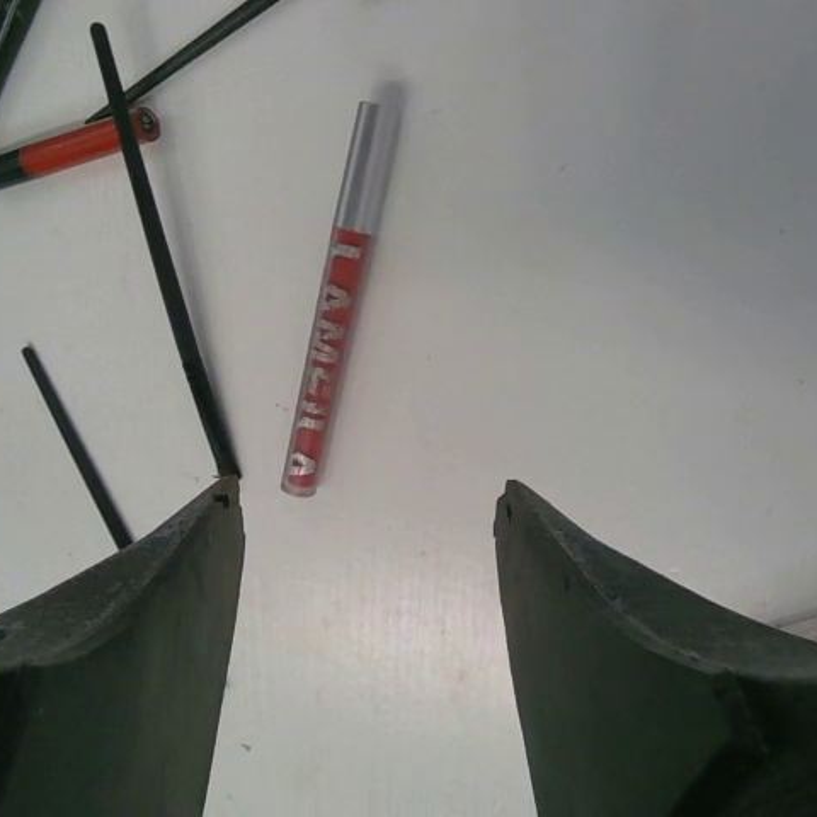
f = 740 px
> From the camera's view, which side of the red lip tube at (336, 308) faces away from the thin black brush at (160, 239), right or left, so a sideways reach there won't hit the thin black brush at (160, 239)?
Right.
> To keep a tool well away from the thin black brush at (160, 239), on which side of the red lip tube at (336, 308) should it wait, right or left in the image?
Right.
